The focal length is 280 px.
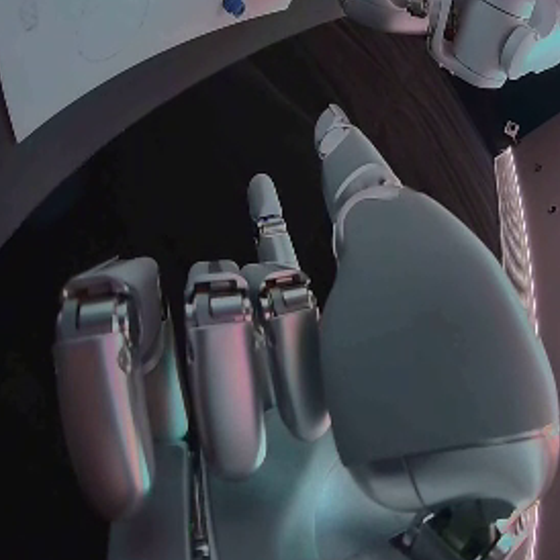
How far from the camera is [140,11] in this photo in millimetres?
169

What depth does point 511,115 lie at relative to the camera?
1886 millimetres

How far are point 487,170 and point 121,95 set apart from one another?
278.6 centimetres

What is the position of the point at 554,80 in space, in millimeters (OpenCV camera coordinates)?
(2699, -1562, 1499)

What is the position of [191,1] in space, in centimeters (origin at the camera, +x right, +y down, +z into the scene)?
(-9.7, -20.5, 20.4)

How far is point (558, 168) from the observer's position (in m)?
1.384

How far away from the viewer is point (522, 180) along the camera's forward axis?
1.733 metres

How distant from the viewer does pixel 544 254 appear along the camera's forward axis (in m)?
1.240

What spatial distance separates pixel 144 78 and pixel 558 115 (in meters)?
3.440

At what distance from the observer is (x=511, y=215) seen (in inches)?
66.05

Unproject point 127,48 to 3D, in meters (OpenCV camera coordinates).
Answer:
(-0.142, -0.152, 0.191)

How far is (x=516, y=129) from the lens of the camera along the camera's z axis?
1923 mm

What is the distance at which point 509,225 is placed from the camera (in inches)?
65.11

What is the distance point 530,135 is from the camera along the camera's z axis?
1.878m
